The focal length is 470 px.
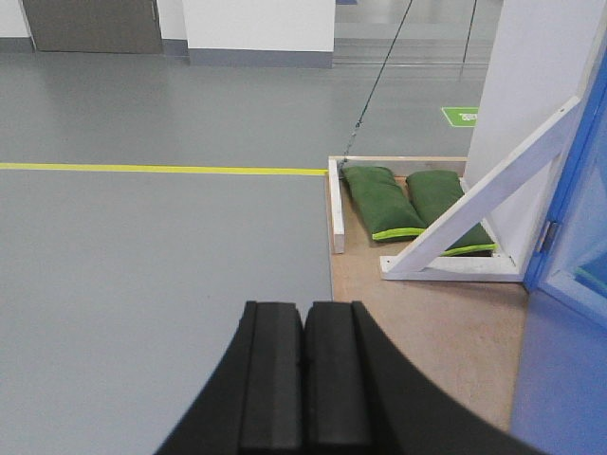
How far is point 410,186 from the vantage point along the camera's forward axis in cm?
180.6

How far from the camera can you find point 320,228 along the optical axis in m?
1.683

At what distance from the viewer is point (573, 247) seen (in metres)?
1.245

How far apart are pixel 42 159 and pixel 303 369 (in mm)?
2346

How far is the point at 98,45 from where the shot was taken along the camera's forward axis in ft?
11.465

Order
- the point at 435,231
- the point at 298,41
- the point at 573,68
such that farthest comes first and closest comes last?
the point at 298,41
the point at 435,231
the point at 573,68

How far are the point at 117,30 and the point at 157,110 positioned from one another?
48.65 inches

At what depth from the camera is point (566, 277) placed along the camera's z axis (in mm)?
1298

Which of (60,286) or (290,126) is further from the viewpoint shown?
(290,126)

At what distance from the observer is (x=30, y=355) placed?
121.1 cm

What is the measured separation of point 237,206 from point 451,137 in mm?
1181

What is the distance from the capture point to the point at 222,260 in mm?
1532

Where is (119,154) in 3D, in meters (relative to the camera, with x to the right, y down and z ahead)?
(-0.833, -0.260, 2.157)

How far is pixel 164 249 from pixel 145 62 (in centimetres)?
221.4

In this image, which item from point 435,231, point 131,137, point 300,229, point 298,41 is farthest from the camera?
point 298,41

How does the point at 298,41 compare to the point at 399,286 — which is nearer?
the point at 399,286

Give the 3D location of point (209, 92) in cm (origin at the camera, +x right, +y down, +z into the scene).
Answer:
(-55.7, -72.0, 283.9)

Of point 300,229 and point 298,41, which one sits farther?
point 298,41

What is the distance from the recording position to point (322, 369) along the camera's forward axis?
99 millimetres

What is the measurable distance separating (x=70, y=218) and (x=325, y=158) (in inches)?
42.15

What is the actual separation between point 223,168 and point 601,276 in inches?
56.69

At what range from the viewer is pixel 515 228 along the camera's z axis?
142.5 centimetres

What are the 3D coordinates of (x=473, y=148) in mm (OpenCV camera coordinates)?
(647, -239, 1775)
